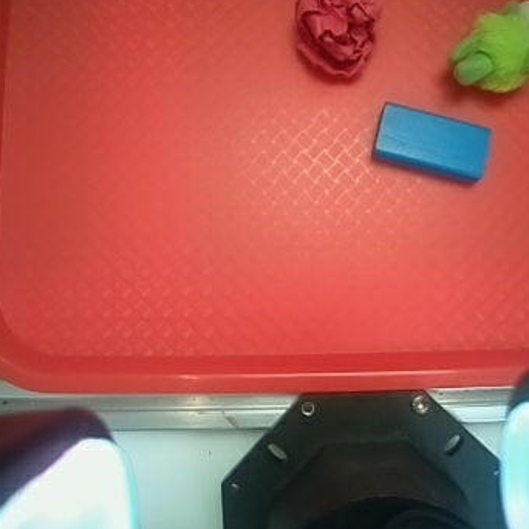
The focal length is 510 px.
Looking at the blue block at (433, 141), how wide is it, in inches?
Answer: Something like 1.3 inches.
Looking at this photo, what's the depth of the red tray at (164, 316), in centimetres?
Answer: The depth is 29.1 centimetres.
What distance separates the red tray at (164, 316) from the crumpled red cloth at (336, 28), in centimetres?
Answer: My estimate is 18.5 centimetres.
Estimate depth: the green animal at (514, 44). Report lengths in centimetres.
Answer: Roughly 27.0 centimetres from the viewpoint.
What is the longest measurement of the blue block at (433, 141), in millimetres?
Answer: 63 millimetres or so.
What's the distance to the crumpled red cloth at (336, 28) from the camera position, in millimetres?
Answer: 271 millimetres or so.
